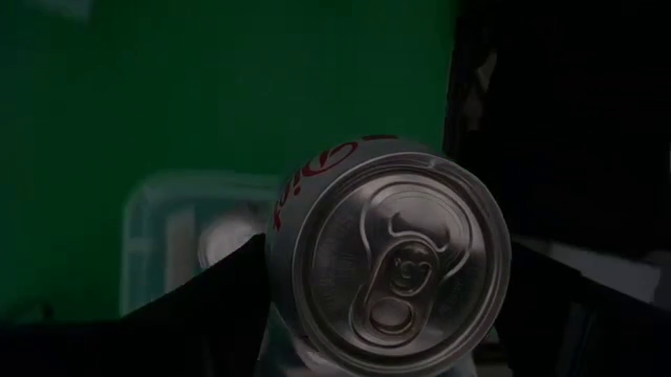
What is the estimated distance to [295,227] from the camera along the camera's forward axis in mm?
81

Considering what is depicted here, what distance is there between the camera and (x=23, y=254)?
0.34 metres

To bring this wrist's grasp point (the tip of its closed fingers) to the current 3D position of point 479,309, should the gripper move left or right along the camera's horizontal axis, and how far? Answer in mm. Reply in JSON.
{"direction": "right", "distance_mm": 25}

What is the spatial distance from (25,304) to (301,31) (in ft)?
1.33

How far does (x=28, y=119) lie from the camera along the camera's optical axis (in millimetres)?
333

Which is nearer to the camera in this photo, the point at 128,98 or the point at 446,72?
the point at 128,98

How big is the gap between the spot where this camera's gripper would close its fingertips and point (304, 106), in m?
0.30

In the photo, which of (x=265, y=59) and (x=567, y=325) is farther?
(x=265, y=59)

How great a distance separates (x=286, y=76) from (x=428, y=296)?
34.2 centimetres

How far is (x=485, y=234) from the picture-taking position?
0.267 ft

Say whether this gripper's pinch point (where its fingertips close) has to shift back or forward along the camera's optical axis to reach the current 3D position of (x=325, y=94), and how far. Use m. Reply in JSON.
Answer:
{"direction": "forward", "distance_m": 0.277}

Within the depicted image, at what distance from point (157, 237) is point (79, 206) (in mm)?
82

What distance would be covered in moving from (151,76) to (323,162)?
345mm

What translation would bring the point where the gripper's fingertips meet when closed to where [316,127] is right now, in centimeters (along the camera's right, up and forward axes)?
(-3.5, 9.3, 27.7)

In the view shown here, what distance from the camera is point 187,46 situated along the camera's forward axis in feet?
1.17

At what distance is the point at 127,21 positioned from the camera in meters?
0.34

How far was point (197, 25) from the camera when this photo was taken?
35.6cm

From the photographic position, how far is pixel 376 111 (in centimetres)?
39.8

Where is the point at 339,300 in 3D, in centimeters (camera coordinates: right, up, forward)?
(0.0, -2.6, 8.0)

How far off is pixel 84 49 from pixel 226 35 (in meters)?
0.14

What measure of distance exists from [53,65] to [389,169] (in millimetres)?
408

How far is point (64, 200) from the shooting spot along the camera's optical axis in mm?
344

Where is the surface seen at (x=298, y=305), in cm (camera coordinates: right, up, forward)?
(-0.9, -2.6, 7.8)

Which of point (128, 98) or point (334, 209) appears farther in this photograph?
point (128, 98)

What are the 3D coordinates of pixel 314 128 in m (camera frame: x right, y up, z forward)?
(-0.027, 0.072, 0.387)
